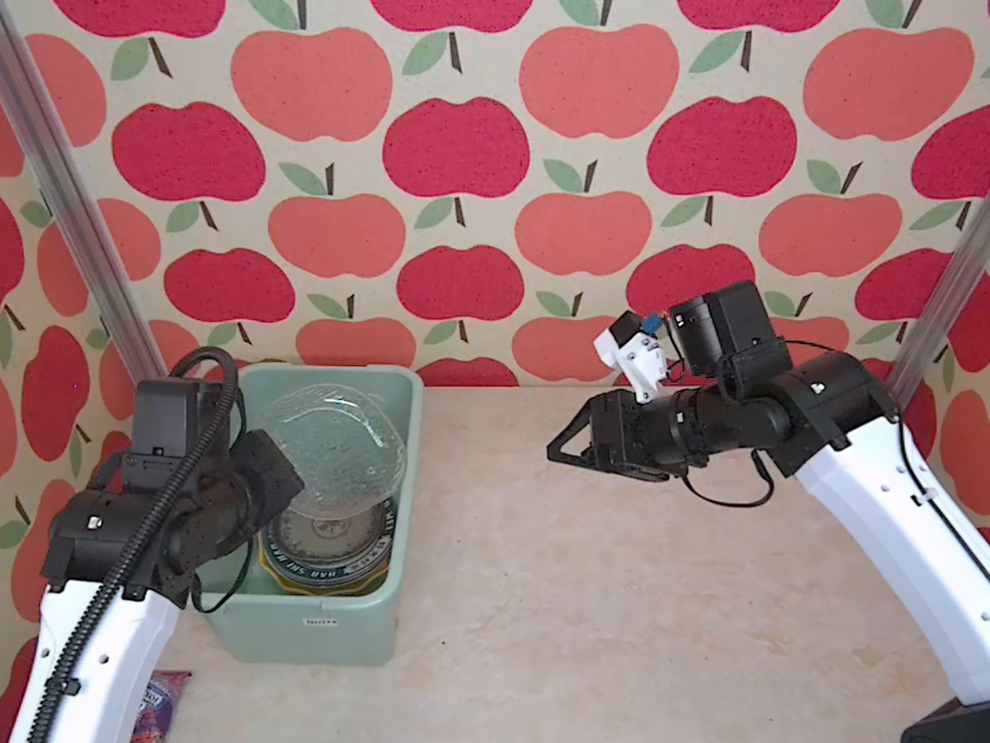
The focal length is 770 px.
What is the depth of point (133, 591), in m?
0.442
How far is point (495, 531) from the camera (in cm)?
107.4
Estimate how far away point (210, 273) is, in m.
1.100
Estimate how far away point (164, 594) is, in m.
0.460
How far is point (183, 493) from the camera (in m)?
0.511
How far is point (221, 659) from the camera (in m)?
0.944
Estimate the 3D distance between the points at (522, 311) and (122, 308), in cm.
58.4
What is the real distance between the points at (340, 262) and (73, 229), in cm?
34.5
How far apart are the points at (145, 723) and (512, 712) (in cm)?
41.9
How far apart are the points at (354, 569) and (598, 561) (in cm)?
32.6
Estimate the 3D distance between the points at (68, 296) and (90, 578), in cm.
66.8
